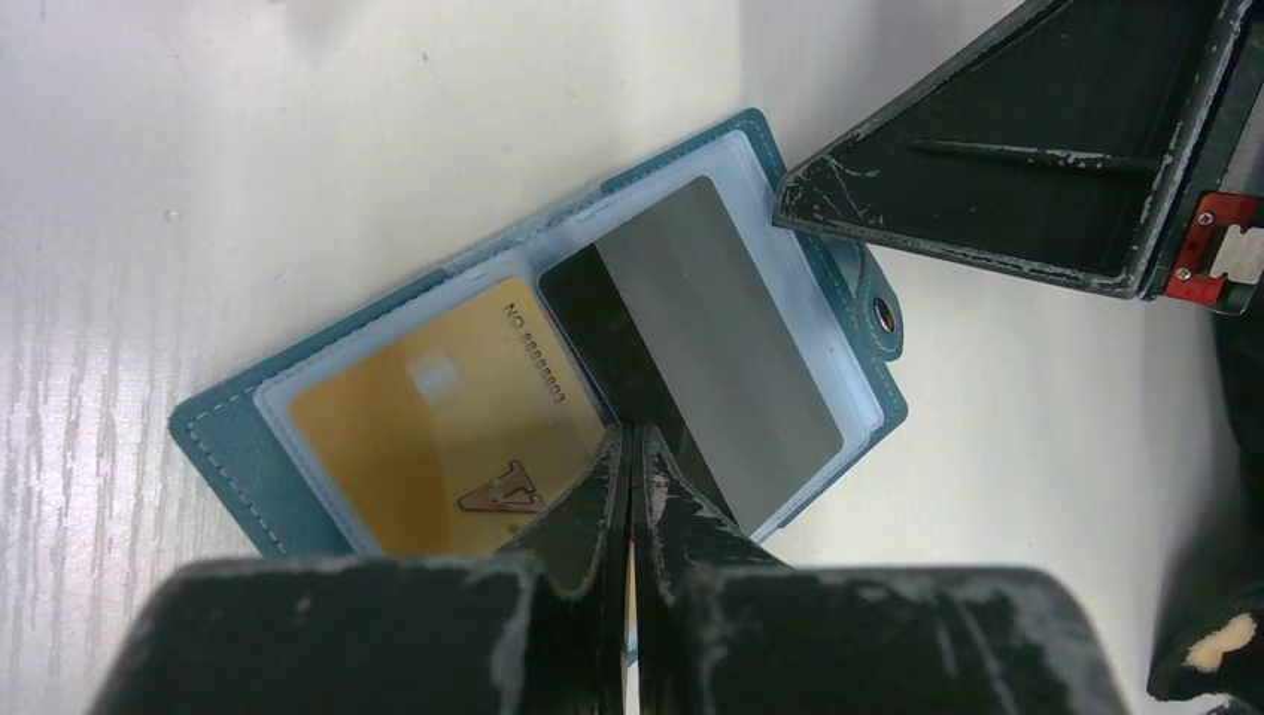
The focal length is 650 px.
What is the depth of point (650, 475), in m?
0.108
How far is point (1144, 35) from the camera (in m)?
0.121
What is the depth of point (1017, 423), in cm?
24.0
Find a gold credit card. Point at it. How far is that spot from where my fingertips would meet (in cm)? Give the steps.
Where the fingertips would meet: at (633, 440), depth: about 14.9 cm
Gold credit card: at (449, 428), depth: about 13.2 cm
Ahead = object depth - fingertip depth = 13.2 - 14.9 = -1.7 cm
Right of the fingertips: about -3.8 cm
Down from the fingertips: about -0.4 cm
Total distance = sqrt(ahead^2 + right^2 + down^2) = sqrt((-1.7)^2 + (-3.8)^2 + (-0.4)^2) = 4.2 cm
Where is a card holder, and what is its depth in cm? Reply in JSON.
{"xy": [713, 326], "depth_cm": 16.3}
